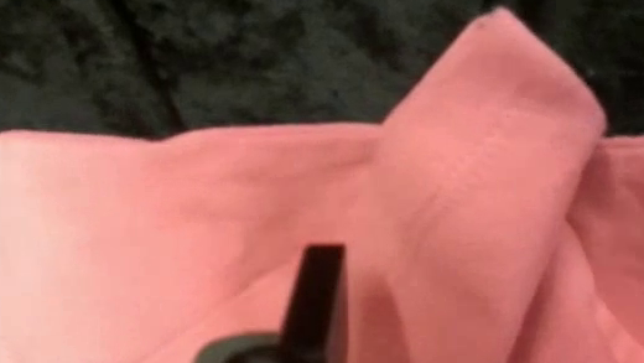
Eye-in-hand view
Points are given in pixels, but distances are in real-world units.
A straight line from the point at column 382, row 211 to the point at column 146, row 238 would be 6 cm long.
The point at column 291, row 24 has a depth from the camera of 20 cm.
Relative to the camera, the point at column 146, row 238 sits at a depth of 20 cm.
